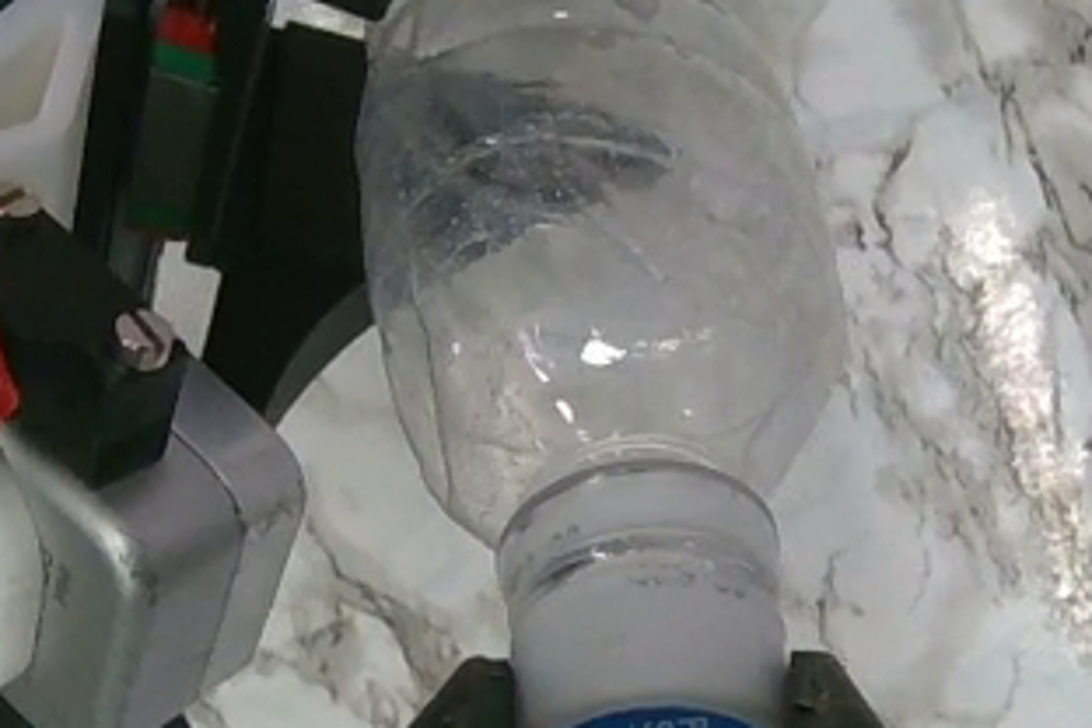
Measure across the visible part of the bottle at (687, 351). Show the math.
True size ≈ 5.9 cm
Opposite edges: (402, 417), (841, 316)
Apparent size = √((841 - 402)² + (417 - 316)²) = 450 px
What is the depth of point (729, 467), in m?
0.164
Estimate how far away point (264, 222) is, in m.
0.220
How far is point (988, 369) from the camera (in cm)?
36.0
